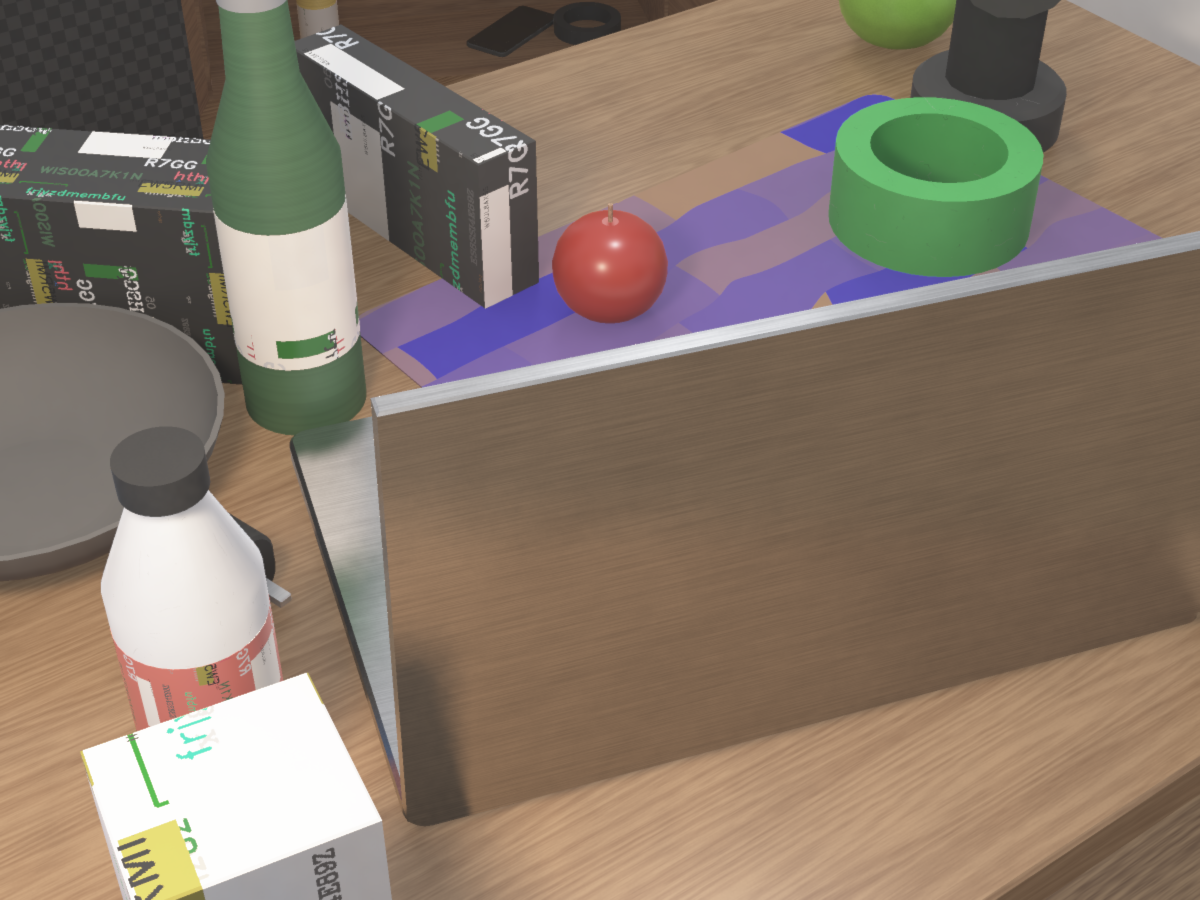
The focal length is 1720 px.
How far is point [37, 116] located from point [434, 753]?
A: 495.1 centimeters B: 270.2 centimeters C: 147.5 centimeters D: 80.5 centimeters
C: 147.5 centimeters
Which is further off, point [991, 476] or the box located at [428, 166]?
A: the box located at [428, 166] B: point [991, 476]
A: the box located at [428, 166]
distance from camera to point [1084, 434]?
A: 30.9 centimeters B: 43.5 centimeters C: 61.4 centimeters
C: 61.4 centimeters
Is the laptop located at [763, 522] further back in the scene than point [37, 116]?
A: Yes B: No
B: No
Point [901, 232] — depth?
A: 93.2 centimeters B: 46.2 centimeters
A: 93.2 centimeters
The box located at [428, 166] to the laptop located at [763, 522], how far?
A: 38.4 centimeters B: 71.9 centimeters C: 10.9 centimeters D: 20.5 centimeters
A: 38.4 centimeters
